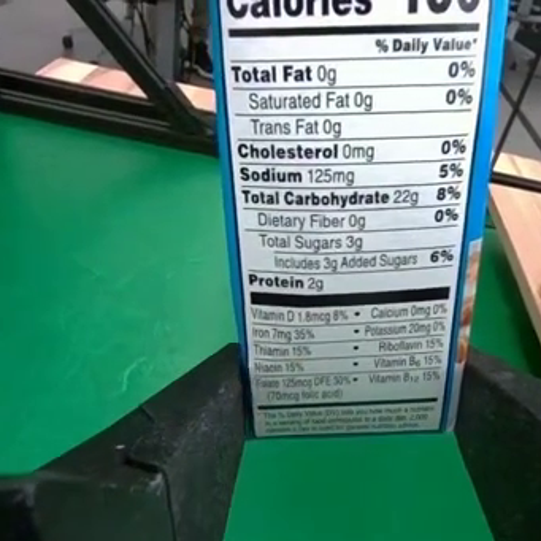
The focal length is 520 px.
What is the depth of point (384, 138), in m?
0.08
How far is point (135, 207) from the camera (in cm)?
43.5
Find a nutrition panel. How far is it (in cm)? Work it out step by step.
Location: (354, 238)
Edge pixels: (226, 218), (483, 218)
Apparent span = 483 − 226 = 257 px
True span ≈ 4.3 cm
Distance = focal length × true span ÷ apparent span = 520 × 4.3 ÷ 257 = 8.7 cm
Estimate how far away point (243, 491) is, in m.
0.26
